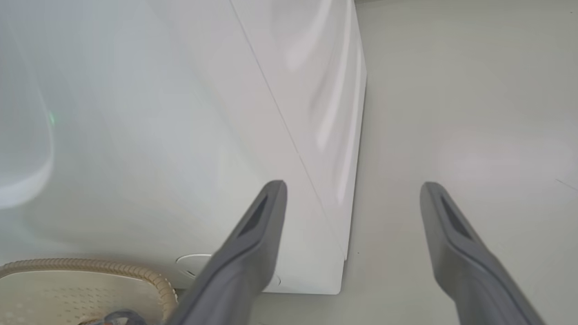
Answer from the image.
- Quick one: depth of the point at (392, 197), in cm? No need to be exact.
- The camera is 48 centimetres from the point at (392, 197).
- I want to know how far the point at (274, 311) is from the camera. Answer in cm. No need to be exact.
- Estimated at 43 centimetres.
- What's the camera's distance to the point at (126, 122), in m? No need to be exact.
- It's about 0.21 metres away.
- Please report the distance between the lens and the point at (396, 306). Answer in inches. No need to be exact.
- The depth is 15 inches.
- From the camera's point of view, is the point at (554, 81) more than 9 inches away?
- yes
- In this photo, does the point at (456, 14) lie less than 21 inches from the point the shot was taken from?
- no
